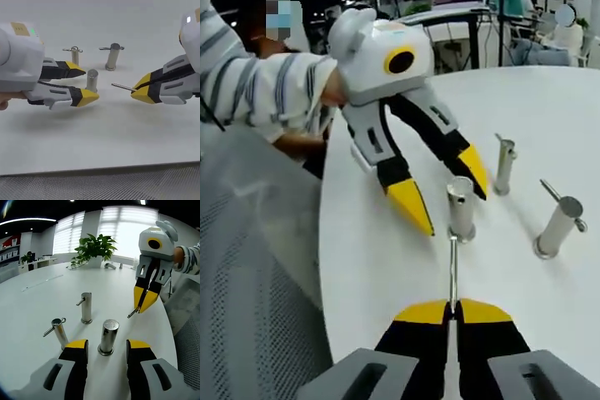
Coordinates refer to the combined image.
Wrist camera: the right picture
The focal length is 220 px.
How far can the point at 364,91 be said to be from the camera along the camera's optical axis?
6.27 inches

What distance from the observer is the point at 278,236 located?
0.21 m

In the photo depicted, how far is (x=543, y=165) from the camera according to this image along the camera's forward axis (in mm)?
219

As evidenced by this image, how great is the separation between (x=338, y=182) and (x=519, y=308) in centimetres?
26.0

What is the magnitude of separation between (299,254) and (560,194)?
0.988 ft

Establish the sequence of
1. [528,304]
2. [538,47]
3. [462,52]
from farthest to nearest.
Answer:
1. [462,52]
2. [538,47]
3. [528,304]

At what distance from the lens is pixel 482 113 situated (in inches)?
12.57

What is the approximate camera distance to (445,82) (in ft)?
1.44

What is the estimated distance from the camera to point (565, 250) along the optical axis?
0.15m

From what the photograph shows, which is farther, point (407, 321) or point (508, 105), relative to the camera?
point (508, 105)

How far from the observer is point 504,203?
201 mm

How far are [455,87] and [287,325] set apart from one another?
1.609 feet

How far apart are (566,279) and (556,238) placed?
46 mm

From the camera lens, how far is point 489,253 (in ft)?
0.57

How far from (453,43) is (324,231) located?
2.44 meters

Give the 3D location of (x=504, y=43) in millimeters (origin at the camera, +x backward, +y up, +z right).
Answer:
(-1446, 1503, 877)

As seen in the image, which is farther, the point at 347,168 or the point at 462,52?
the point at 462,52

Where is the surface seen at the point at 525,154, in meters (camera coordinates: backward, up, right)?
(-0.237, 0.060, 0.158)

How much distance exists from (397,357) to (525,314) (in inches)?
5.17

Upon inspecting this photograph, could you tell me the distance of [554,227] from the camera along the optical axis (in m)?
0.13

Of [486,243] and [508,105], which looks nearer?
[486,243]

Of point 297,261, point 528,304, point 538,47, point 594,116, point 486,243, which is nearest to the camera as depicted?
point 528,304

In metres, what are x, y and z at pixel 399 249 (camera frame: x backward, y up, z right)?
(-0.201, -0.046, -0.001)
